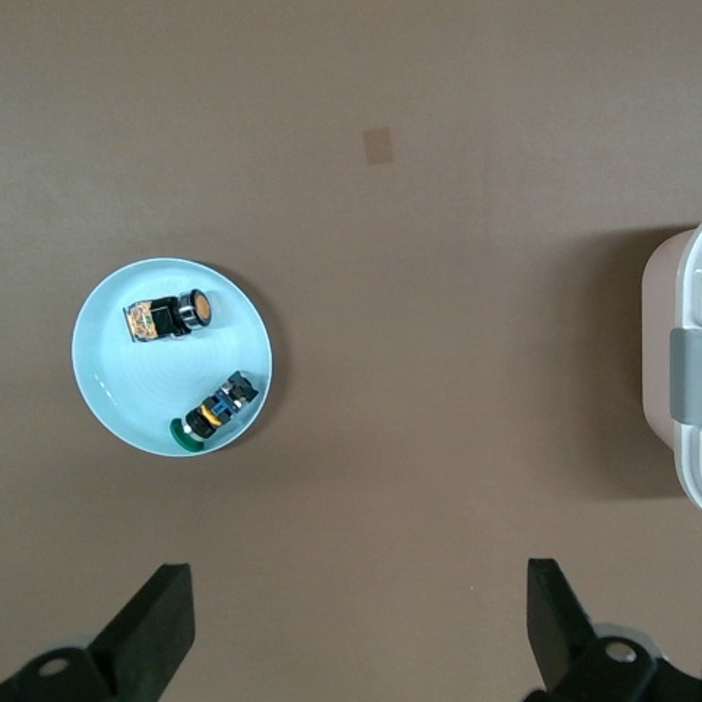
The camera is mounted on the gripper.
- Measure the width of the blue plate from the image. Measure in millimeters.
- 186 mm
